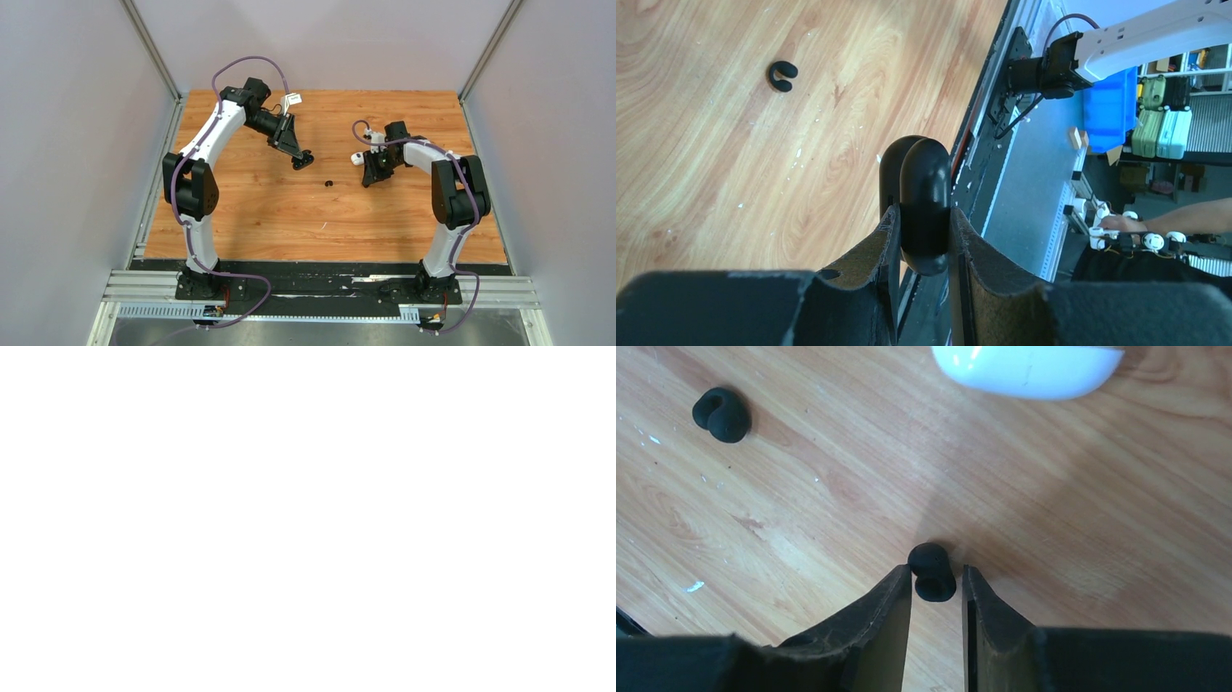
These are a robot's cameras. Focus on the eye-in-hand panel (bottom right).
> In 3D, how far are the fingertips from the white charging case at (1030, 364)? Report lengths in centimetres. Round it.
It measures 9 centimetres.
